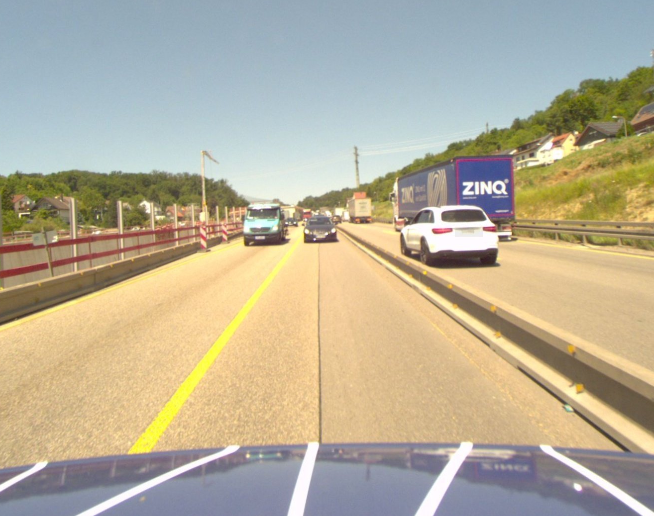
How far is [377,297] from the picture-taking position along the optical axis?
8980 mm

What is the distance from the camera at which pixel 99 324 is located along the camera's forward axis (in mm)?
7465

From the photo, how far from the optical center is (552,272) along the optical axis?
11.3 meters

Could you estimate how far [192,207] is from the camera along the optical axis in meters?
40.0

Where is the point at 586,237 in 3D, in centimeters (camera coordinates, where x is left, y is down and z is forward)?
(-954, -79, 1704)

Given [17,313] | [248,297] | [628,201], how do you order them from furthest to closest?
1. [628,201]
2. [248,297]
3. [17,313]

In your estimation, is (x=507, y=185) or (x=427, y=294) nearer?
(x=427, y=294)

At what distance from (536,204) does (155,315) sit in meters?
30.0

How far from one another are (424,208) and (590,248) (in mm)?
9925

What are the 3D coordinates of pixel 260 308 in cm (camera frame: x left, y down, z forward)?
(122, 89, 823)

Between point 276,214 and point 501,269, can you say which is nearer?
point 501,269

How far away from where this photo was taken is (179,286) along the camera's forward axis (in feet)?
37.0

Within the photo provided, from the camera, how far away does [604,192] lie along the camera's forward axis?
2575 cm

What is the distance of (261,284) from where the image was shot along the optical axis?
11061mm

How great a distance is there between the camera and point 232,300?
362 inches

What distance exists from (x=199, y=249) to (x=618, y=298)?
682 inches

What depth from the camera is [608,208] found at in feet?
76.7

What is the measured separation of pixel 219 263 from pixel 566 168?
55669 millimetres

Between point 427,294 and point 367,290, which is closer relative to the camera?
point 427,294

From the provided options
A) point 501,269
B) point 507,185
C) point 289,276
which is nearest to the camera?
point 501,269

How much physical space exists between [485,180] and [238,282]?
12.0 metres

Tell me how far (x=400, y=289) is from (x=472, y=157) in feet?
36.5

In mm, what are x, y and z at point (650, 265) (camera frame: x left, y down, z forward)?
(-8459, 157, 12215)
